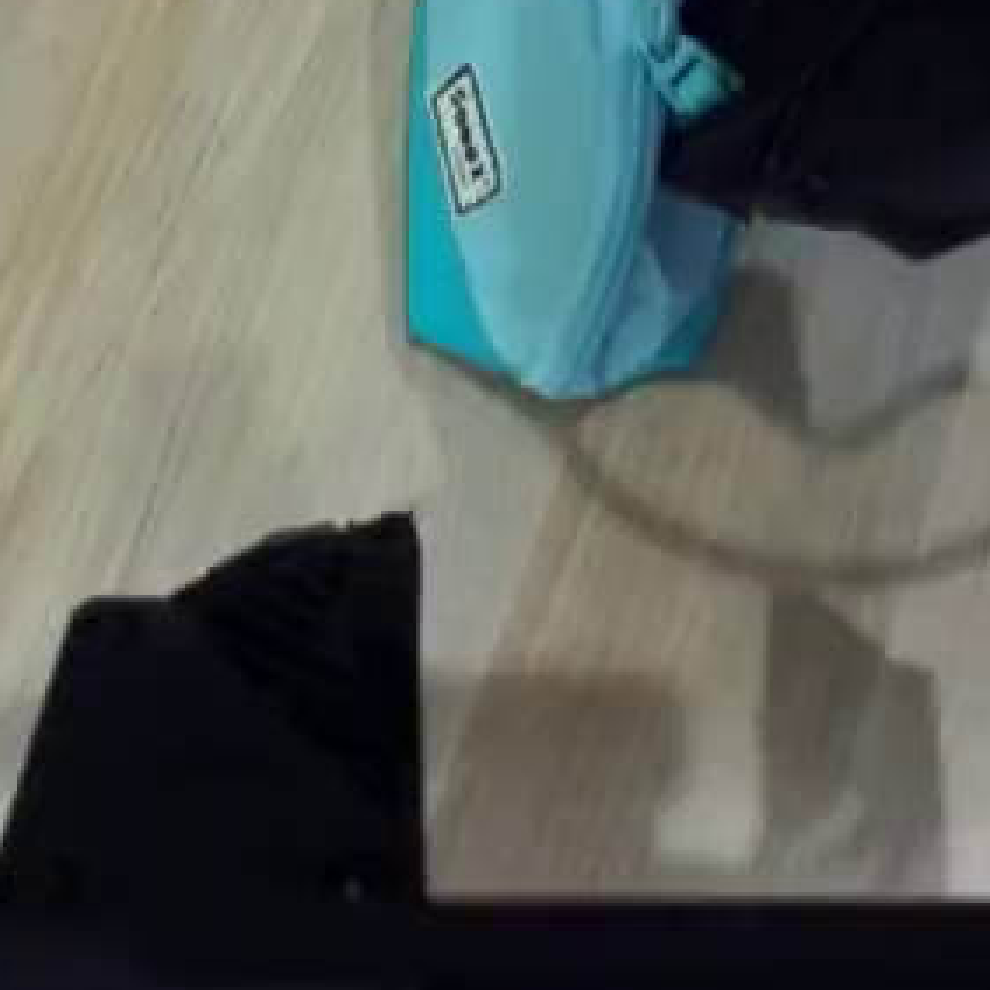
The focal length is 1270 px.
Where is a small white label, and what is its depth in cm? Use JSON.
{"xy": [456, 103], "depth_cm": 30.4}
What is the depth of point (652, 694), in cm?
31.6
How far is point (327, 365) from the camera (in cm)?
33.3
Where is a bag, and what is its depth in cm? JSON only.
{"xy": [564, 260], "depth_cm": 28.0}
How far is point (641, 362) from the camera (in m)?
0.303
